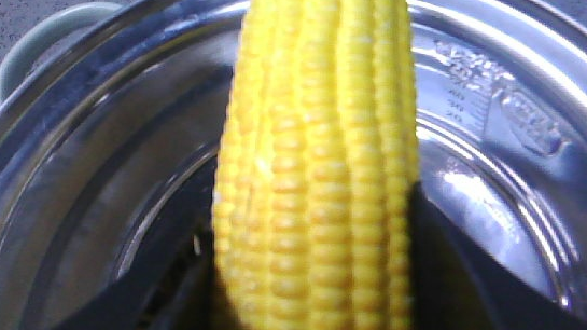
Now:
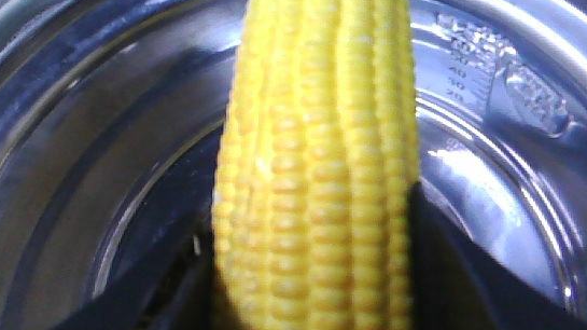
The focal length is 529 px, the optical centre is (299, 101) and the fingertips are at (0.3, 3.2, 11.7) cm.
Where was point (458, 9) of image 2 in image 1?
[456, 37]
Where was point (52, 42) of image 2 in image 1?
[77, 66]
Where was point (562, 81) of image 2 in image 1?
[554, 105]
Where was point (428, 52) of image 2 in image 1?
[428, 75]
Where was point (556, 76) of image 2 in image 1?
[548, 100]
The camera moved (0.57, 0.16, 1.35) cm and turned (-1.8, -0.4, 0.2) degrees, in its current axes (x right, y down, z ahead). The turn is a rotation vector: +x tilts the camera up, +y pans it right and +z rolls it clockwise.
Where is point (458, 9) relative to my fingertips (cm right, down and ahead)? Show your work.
In image 1: (456, 37)
Lens distortion: small, but the parallax is too slight for a reliable depth
Estimated depth ≈ 17.5 cm
Right of the camera = (x - centre x) * depth / focal length = (458 - 299) * 17.5 / 529 = 5.3 cm
Down from the camera = (y - centre y) * depth / focal length = (9 - 101) * 17.5 / 529 = -3.0 cm
Offset = (right, down, depth) - fingertips = (5.3, -3.0, 17.5) - (0.3, 3.2, 11.7) = (5.0, -6.2, 5.8) cm
Between the fingers? no
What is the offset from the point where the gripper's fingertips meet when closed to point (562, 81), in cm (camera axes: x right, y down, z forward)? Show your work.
In image 1: (554, 105)
Lens distortion: small
With the camera's turn undone = (554, 105) rotated by (1.8, 0.4, -0.2) degrees = (559, 87)
Disparity in y = 87 - 81 = 6 px, too small to triangulate
Estimated depth ≈ 15.8 cm
Right of the camera = (x - centre x) * depth / focal length = (562 - 299) * 15.8 / 529 = 7.9 cm
Down from the camera = (y - centre y) * depth / focal length = (81 - 101) * 15.8 / 529 = -0.6 cm
Offset = (right, down, depth) - fingertips = (7.9, -0.6, 15.8) - (0.3, 3.2, 11.7) = (7.6, -3.8, 4.1) cm
Between the fingers? no
